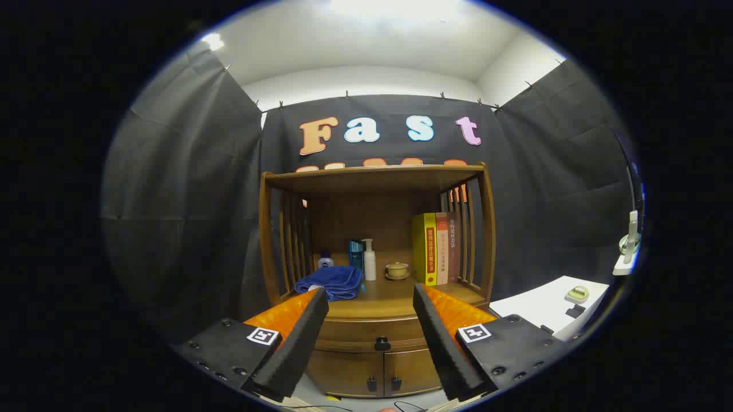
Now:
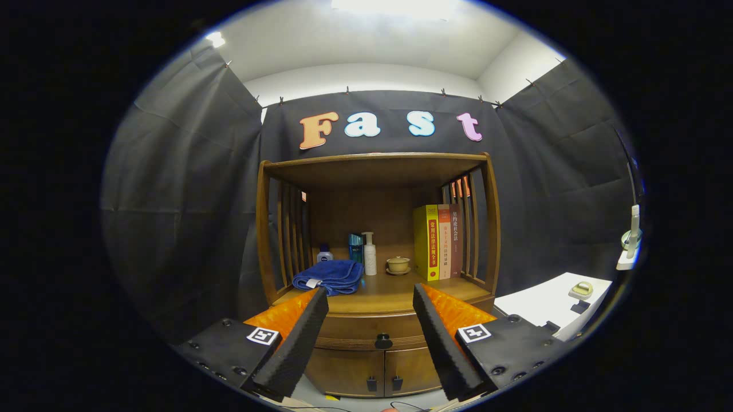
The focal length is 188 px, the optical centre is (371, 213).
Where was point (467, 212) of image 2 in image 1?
[464, 218]
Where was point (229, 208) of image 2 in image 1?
[231, 214]
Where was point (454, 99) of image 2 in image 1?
[453, 103]
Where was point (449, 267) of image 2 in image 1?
[446, 273]
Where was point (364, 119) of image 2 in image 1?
[363, 125]
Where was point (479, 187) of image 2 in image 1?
[475, 195]
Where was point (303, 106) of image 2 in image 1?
[303, 111]
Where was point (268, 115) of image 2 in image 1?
[268, 120]
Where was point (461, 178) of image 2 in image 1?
[459, 186]
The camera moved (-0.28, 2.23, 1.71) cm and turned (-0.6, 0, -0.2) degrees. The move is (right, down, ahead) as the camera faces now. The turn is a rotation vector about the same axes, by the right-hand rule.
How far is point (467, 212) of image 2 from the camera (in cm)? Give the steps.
Same point in image 1: (464, 218)
Lens distortion: too large to triangulate
Estimated depth: about 53.6 cm
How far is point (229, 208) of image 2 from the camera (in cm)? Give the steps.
Same point in image 1: (231, 214)
Lens distortion: too large to triangulate
Estimated depth: about 77.8 cm
